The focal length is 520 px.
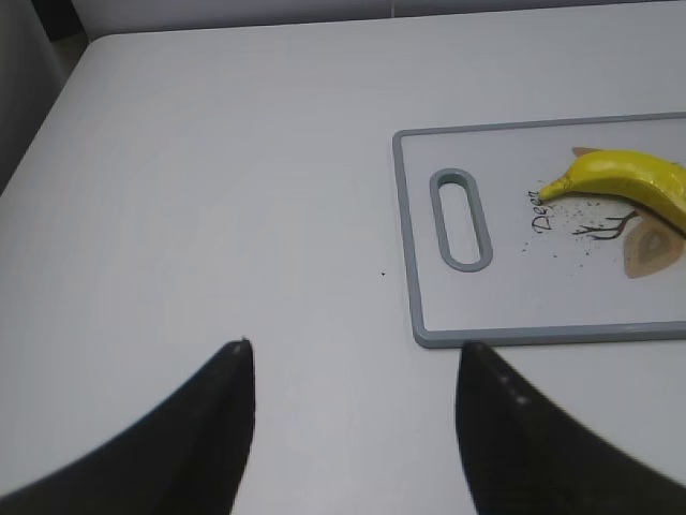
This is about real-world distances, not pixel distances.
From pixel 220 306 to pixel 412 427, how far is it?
0.17 m

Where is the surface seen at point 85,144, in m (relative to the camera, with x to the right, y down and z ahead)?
(-0.263, -0.097, 0.535)

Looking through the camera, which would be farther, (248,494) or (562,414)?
(248,494)

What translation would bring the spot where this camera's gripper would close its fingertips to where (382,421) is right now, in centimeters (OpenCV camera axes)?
(2.1, 8.4, 22.0)

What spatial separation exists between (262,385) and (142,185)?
0.24 meters

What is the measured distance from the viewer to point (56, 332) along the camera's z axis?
398mm

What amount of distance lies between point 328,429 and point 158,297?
0.17 meters

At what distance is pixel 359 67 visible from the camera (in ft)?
1.93

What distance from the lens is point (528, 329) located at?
36.7 centimetres

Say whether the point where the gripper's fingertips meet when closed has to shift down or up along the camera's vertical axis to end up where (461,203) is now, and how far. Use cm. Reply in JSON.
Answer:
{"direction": "up", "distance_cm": 6.5}

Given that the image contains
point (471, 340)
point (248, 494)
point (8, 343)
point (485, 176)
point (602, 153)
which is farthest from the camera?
point (485, 176)

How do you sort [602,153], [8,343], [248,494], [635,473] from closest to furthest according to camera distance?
1. [635,473]
2. [248,494]
3. [8,343]
4. [602,153]

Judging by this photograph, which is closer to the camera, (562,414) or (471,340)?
(562,414)

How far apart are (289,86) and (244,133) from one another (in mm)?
86

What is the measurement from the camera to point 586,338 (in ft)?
1.20

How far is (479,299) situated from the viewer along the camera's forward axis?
38.5 centimetres

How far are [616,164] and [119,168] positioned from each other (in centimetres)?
44.0

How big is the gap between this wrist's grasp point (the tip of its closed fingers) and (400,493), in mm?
227

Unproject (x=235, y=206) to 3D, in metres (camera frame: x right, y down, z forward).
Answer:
(-0.099, -0.031, 0.468)

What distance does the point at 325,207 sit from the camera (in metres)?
0.46

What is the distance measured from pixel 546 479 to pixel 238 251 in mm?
383

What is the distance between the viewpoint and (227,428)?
3.86 inches

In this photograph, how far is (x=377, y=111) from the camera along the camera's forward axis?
21.18 inches

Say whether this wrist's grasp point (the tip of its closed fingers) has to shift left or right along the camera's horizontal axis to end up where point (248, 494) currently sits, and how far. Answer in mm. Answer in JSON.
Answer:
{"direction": "left", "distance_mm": 61}

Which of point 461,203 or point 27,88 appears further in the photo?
point 27,88

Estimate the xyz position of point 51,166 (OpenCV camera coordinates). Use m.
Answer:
(-0.287, -0.072, 0.517)

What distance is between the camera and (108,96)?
23.01 inches
